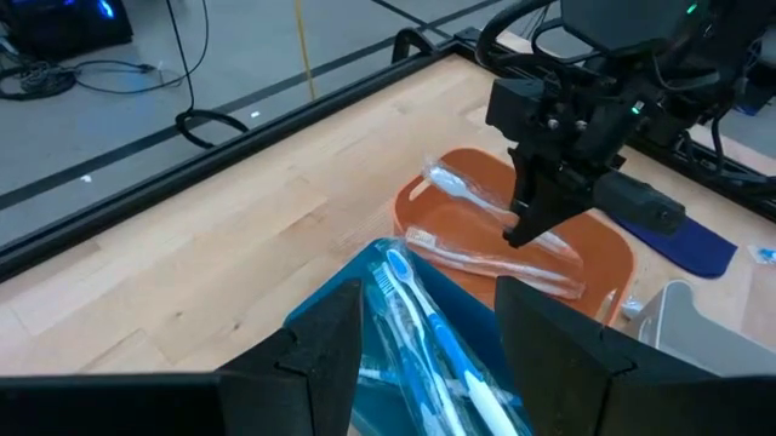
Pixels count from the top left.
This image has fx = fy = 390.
lateral offset of the toothbrush seen at (x=483, y=399) from the gripper fingers?
(A) 4.9 cm right
(B) 4.9 cm left
Answer: A
Determine, in the wrist camera frame, whether the TCP must shift up or down to point straight at the toothbrush seen at (x=483, y=399).
(A) down
(B) up
Answer: A
What's the forward offset of the toothbrush seen at (x=483, y=399) from the fingertips along the tool axis?
(A) 18.2 cm
(B) 10.2 cm
Answer: B
